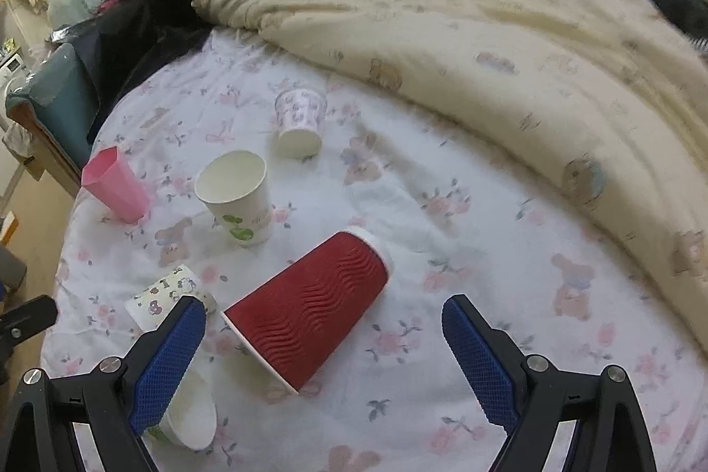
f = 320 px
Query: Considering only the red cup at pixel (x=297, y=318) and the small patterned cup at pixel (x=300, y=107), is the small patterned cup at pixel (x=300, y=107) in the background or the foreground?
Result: the background
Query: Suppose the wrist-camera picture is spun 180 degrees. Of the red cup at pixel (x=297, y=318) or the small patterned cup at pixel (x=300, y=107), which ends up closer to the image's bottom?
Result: the small patterned cup
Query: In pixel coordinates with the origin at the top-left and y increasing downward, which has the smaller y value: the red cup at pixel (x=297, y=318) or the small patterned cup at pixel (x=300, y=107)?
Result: the small patterned cup
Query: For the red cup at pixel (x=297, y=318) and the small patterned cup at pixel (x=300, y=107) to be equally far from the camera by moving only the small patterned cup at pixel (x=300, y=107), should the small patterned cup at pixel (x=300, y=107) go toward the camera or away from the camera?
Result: toward the camera
